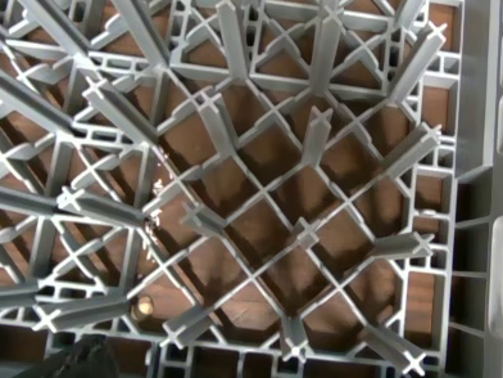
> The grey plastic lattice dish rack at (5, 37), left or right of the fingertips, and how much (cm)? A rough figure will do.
Left: 19 centimetres
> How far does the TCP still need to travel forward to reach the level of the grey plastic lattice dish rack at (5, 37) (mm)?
216 millimetres
